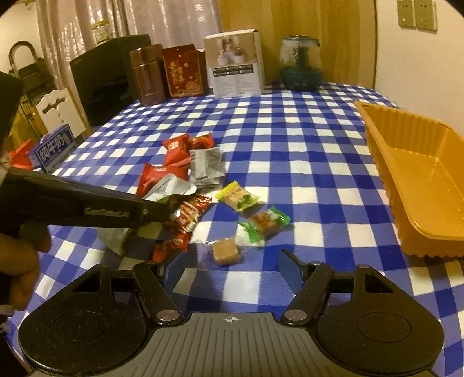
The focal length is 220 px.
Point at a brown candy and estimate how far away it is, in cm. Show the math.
Position in the image: (226, 250)
Edges: (212, 256), (239, 247)
Size in pixels = √((239 - 212)² + (256 - 247)²) = 28 px
Physical size ≈ 2.4 cm
Distance from the camera = focal length × physical size / size in pixels = 220 × 2.4 / 28 = 18.9 cm
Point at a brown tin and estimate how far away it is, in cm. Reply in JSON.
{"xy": [148, 75], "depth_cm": 54.5}
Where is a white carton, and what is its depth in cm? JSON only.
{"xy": [236, 65], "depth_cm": 48.7}
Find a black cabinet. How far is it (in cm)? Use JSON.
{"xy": [101, 78], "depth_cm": 71.7}
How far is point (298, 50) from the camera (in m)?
0.452
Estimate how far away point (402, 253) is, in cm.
15.5
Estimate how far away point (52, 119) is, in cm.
98.5
